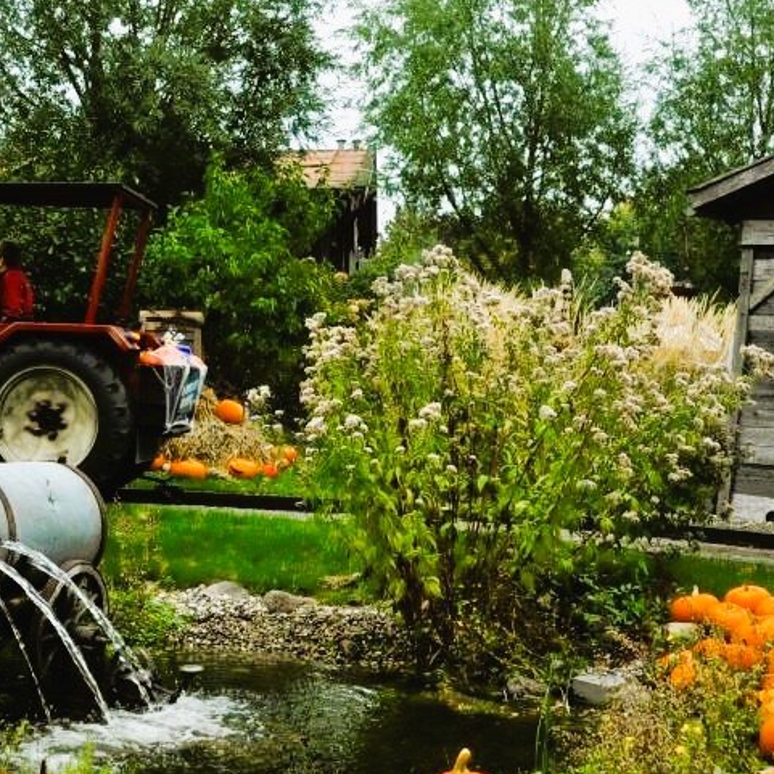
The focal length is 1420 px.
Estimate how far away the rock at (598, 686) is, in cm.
683.6
